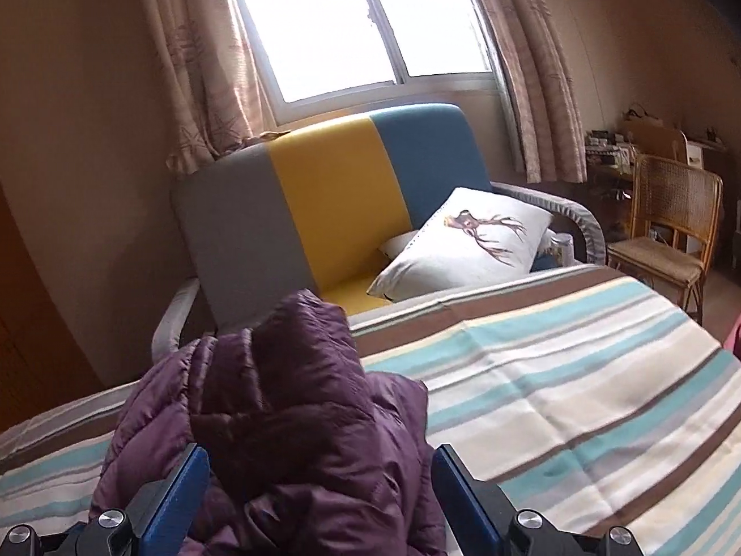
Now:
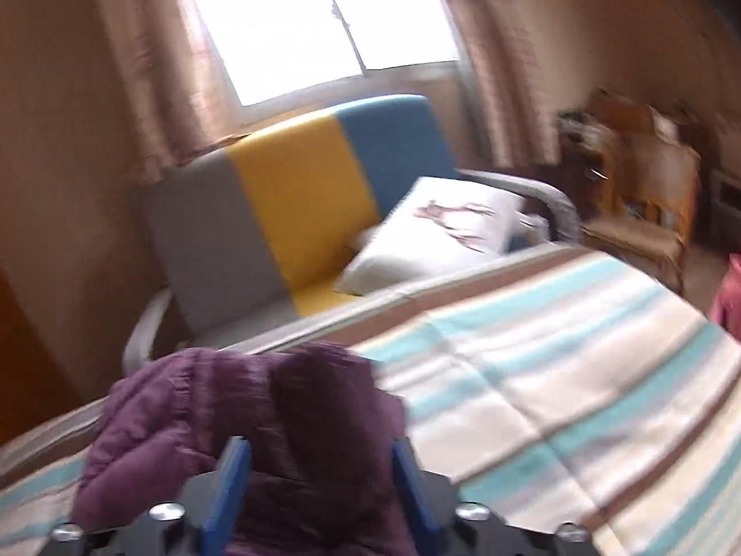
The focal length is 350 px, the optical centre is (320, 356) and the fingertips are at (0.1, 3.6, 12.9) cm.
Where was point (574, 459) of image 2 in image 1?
[595, 468]
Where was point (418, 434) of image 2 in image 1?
[456, 438]
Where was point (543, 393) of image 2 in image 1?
[569, 405]
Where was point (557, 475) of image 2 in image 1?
[580, 481]
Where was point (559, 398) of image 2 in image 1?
[584, 410]
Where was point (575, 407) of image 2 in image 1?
[598, 420]
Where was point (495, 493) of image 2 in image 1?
[523, 494]
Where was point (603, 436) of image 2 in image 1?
[622, 448]
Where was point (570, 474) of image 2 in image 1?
[591, 481]
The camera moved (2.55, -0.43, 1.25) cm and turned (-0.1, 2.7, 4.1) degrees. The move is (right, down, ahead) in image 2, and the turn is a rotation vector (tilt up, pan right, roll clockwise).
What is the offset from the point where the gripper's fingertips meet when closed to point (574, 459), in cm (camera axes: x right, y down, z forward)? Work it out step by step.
Match in image 1: (595, 468)
Lens distortion: too large to triangulate
Depth by eye ~ 19.6 cm
Right of the camera ~ 18.4 cm
Down from the camera ~ 7.5 cm
Offset = (right, down, depth) - fingertips = (18.4, 7.5, 19.6) - (0.1, 3.6, 12.9) = (18.3, 3.9, 6.7) cm
If I closed now, would that point be between the fingertips? no
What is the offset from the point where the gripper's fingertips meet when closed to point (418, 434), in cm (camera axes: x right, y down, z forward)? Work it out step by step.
Match in image 1: (456, 438)
Lens distortion: too large to triangulate
Depth by eye ~ 27.5 cm
Right of the camera ~ 8.1 cm
Down from the camera ~ 6.4 cm
Offset = (right, down, depth) - fingertips = (8.1, 6.4, 27.5) - (0.1, 3.6, 12.9) = (8.0, 2.8, 14.6) cm
If I closed now, would that point be between the fingertips? no
